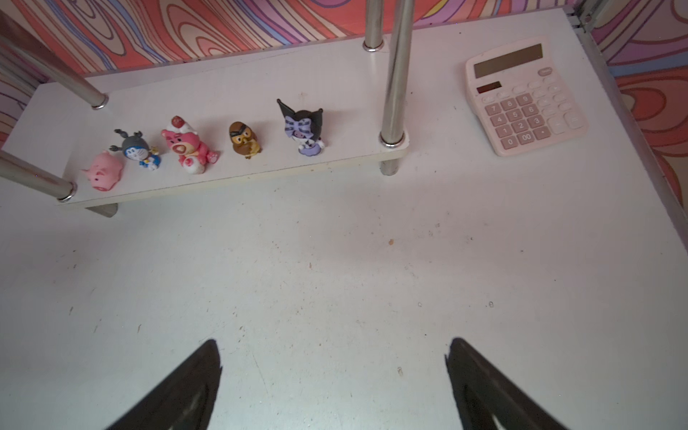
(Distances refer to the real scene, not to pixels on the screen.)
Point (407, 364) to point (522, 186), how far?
0.260 m
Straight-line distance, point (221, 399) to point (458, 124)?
0.472 m
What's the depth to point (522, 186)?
0.335 m
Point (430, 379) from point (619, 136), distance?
0.392 m
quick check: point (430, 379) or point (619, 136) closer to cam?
point (430, 379)
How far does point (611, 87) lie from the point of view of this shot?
0.404 m
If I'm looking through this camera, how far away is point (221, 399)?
0.278 m
